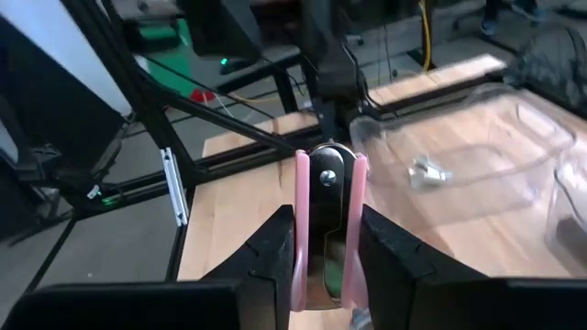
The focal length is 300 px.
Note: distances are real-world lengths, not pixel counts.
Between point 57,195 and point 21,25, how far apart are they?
1.40 m

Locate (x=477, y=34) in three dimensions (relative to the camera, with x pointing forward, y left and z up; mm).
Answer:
(2828, -1707, 1267)

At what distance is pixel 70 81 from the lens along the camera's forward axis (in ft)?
8.38

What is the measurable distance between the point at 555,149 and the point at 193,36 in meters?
0.56

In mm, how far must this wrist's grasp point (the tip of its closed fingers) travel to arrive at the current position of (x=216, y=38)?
120

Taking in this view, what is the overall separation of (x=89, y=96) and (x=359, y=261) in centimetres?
338.4

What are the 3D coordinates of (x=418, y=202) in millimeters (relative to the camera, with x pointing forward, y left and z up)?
(466, -187, -56)

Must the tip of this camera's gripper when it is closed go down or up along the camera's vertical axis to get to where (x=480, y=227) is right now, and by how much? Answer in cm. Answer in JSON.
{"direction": "down", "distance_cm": 6.6}

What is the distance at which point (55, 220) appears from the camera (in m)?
2.36

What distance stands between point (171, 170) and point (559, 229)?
24.38 inches

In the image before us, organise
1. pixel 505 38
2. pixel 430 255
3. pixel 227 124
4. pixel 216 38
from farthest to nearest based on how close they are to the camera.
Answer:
pixel 505 38
pixel 227 124
pixel 216 38
pixel 430 255

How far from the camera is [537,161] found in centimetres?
46.4

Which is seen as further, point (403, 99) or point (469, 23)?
point (469, 23)

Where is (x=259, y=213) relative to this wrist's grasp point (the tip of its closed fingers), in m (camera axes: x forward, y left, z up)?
(0.430, 0.084, -0.066)

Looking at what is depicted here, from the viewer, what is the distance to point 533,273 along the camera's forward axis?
0.34 m

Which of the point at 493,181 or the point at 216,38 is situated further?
the point at 493,181

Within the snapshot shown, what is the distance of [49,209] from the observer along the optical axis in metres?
2.50

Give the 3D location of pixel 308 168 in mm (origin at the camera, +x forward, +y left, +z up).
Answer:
(98, -3, -1)

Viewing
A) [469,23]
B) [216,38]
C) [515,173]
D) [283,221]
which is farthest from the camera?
[469,23]

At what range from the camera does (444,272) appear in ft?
0.20

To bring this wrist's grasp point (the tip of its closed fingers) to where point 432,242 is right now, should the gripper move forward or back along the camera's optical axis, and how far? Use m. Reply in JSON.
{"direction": "forward", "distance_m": 0.297}

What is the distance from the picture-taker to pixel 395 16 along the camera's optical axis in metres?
0.21

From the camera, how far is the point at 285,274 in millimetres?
75

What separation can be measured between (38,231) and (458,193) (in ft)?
9.69

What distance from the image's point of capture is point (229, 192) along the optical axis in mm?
608

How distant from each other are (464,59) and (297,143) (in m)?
2.52

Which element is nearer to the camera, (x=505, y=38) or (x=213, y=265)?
(x=213, y=265)
